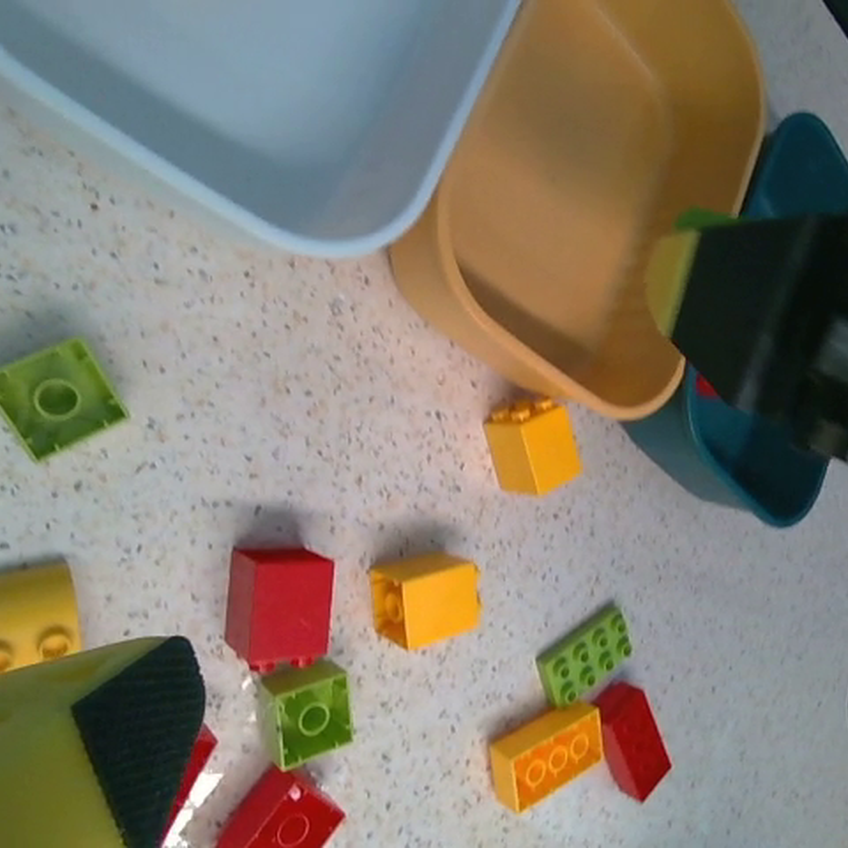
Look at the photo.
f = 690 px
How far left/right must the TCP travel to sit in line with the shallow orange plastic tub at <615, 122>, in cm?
5.1 centimetres right

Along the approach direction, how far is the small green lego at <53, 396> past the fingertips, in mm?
134 millimetres

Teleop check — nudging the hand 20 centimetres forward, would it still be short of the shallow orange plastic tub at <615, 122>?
Yes

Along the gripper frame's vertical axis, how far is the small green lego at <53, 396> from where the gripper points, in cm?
2.2 centimetres down

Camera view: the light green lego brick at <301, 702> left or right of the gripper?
Left

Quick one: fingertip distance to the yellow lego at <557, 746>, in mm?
309 millimetres

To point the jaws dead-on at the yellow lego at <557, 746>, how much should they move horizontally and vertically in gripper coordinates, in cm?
1.8 centimetres right, 24.9 centimetres down

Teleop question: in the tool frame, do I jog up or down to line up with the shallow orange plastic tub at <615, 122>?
Up

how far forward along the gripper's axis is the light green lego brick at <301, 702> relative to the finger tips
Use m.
0.130 metres

